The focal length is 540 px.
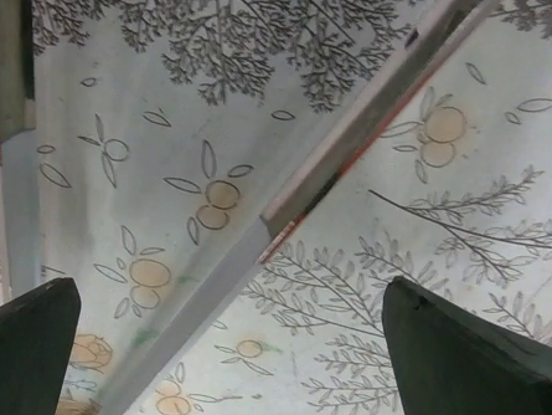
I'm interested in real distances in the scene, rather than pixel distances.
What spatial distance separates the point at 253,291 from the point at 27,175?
7.5 cm

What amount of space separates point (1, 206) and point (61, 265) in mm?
25

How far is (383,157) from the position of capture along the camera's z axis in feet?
0.474

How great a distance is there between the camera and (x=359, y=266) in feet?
0.531

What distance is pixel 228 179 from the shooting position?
0.148 m

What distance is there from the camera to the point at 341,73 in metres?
0.134

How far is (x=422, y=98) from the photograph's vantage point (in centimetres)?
13.6

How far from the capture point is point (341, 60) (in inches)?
5.20

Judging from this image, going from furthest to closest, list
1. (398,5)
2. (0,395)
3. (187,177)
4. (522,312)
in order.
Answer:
1. (522,312)
2. (187,177)
3. (398,5)
4. (0,395)

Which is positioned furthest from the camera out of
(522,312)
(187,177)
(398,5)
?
(522,312)

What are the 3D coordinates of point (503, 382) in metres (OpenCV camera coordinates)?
(0.035, 0.027, 0.086)

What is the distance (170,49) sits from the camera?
0.131 meters

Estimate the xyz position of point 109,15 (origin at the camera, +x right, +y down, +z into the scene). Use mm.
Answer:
(-40, -46, 127)

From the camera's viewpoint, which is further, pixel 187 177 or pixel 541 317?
pixel 541 317

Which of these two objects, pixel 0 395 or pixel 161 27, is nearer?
pixel 0 395

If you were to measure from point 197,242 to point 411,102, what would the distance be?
2.78 inches

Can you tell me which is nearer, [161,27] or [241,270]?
[161,27]

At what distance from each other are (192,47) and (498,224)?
0.095 metres

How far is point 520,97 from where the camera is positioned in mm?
136

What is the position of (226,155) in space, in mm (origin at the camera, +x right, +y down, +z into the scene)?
(-14, -14, 144)

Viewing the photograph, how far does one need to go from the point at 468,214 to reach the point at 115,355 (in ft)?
0.403

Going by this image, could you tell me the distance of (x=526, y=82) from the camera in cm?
13.4
